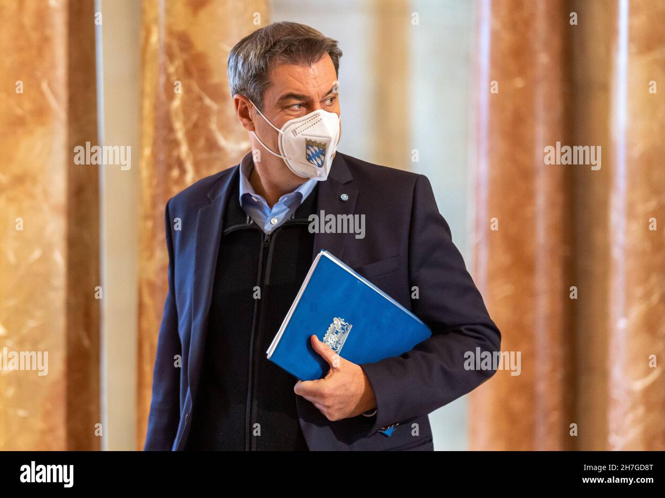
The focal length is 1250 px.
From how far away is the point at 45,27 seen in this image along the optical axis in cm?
413

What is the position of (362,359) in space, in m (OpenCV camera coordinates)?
(0.06, 0.22, 2.45)

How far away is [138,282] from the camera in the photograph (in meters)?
4.26

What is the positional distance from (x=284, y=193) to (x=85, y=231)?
1.62 m

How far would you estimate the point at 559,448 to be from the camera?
4068mm

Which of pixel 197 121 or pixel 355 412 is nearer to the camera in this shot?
pixel 355 412

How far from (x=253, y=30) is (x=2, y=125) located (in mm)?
882

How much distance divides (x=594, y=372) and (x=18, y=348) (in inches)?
74.6

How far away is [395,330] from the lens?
2.46 meters

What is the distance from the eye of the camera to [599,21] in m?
4.04

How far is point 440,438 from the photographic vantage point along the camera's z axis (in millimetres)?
4358

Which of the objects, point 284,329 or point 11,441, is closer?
point 284,329

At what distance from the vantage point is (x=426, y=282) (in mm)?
2523

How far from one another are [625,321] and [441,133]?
92 centimetres

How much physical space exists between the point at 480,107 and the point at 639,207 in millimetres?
614

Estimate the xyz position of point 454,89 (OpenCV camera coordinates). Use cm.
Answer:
(42, -55, 433)

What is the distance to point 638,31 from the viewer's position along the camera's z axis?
155 inches

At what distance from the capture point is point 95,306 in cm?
432

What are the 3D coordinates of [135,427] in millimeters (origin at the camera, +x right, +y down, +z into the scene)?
(-700, 634, 4436)

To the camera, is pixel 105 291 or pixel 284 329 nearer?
pixel 284 329

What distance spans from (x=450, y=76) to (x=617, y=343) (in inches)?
43.1
